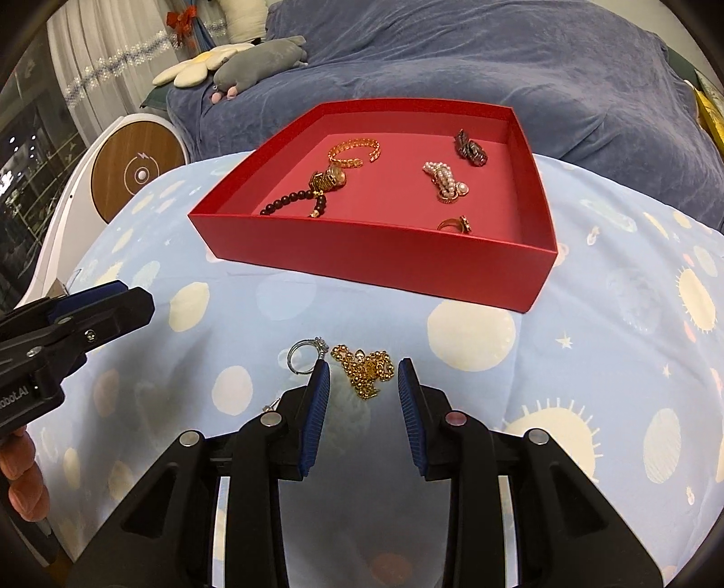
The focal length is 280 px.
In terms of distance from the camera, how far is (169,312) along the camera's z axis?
0.191 metres

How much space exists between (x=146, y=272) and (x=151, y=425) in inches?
6.86

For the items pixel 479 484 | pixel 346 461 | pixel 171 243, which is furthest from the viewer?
pixel 171 243

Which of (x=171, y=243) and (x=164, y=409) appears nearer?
(x=164, y=409)

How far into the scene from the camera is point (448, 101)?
251 mm

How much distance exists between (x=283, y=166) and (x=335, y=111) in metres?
0.114

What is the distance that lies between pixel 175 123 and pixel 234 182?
109.2 cm

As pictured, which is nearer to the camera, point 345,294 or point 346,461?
point 346,461

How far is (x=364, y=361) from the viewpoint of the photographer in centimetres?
14.4

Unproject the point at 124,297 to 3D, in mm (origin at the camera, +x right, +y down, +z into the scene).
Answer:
(-107, 2, 92)

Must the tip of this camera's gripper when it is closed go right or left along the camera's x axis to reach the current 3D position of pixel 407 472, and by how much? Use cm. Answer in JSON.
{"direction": "right", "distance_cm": 2.0}

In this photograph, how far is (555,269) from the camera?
154mm

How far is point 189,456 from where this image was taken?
0.184 ft

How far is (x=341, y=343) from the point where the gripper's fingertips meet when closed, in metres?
0.028

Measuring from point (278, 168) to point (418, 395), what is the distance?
0.266 metres

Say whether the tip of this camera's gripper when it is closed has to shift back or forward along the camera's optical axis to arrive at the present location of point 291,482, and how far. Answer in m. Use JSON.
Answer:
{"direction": "back", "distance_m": 0.019}

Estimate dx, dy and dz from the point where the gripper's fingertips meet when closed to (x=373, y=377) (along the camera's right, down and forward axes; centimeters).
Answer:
(0.5, 0.6, 0.8)

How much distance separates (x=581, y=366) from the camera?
116 millimetres

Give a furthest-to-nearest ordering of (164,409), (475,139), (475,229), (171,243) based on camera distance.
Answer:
1. (475,139)
2. (171,243)
3. (475,229)
4. (164,409)

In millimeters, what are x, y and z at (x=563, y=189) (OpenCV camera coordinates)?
(189, -98, 198)

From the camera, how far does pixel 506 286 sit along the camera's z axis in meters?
0.132

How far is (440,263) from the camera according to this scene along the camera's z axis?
0.136m

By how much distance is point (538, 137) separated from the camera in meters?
0.517

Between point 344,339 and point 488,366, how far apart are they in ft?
0.264

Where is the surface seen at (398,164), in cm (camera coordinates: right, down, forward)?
(3.7, -13.0, 25.8)

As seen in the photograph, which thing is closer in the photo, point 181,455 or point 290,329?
point 181,455

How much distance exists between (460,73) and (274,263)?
737 millimetres
